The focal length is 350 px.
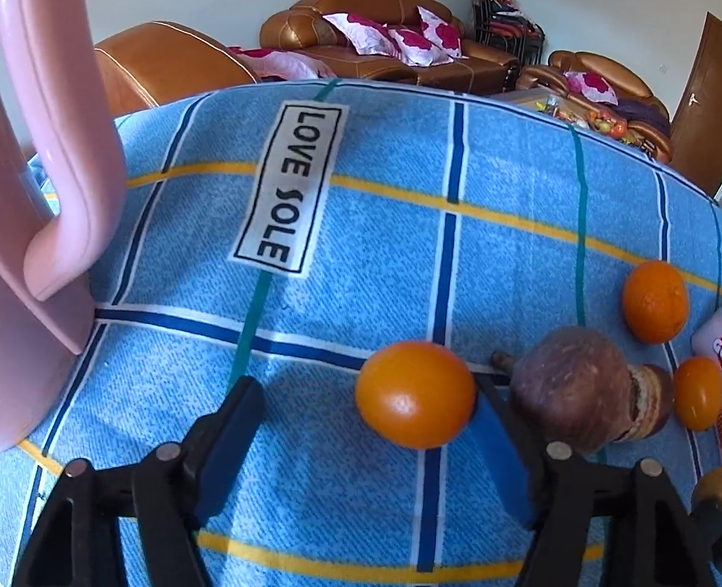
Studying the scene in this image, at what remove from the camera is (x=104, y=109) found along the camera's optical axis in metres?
0.068

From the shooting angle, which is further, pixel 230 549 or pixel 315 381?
pixel 315 381

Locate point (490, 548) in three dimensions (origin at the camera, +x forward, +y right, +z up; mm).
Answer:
(89, 44, -88)

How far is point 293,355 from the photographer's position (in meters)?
0.129

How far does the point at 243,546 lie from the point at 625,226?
0.814 feet

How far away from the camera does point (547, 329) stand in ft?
0.487

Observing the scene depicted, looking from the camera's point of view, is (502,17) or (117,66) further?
(502,17)

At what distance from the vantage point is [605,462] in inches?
4.24

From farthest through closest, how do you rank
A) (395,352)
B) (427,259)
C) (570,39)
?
(570,39) > (427,259) > (395,352)

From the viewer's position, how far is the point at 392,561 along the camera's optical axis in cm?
8.6

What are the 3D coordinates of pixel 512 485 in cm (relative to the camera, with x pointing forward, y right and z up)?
(6.9, 3.7, -4.7)

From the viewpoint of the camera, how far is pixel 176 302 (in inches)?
5.28

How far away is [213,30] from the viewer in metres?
1.471

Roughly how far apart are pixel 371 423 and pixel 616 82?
3.860 metres

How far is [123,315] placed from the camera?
0.437ft

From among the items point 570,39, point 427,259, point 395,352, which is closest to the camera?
point 395,352

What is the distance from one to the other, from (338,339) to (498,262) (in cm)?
8.4

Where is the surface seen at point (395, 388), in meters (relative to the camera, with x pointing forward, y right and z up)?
(0.100, 0.010, -0.028)

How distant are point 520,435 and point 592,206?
0.503 ft

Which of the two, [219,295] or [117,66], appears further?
[117,66]

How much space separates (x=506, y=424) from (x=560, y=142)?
0.571 feet

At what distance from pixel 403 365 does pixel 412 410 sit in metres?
0.014

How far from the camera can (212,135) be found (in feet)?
0.532
